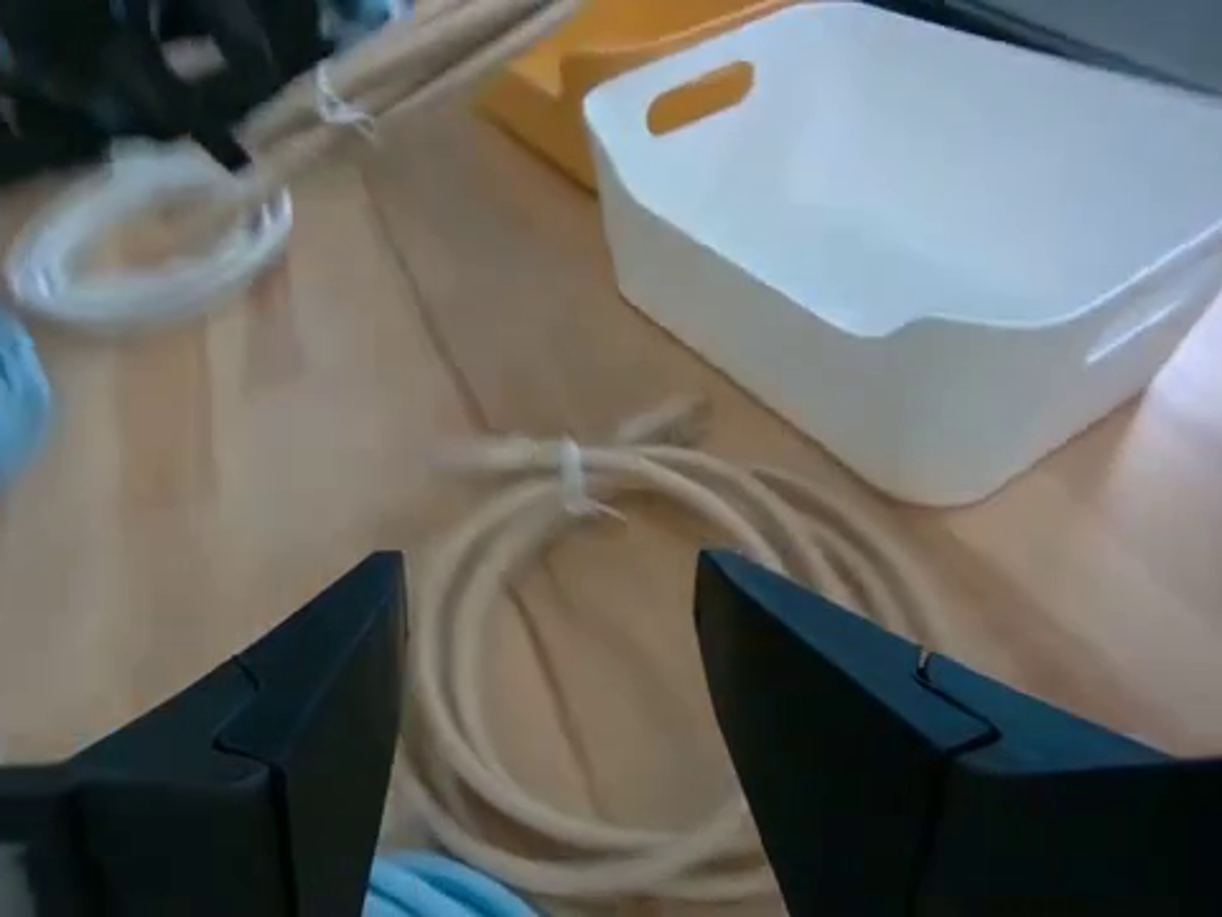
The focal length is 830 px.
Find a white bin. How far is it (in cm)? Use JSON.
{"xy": [940, 238], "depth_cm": 34.3}
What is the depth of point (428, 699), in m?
0.242
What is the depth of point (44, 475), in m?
0.337
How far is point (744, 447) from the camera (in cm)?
29.2
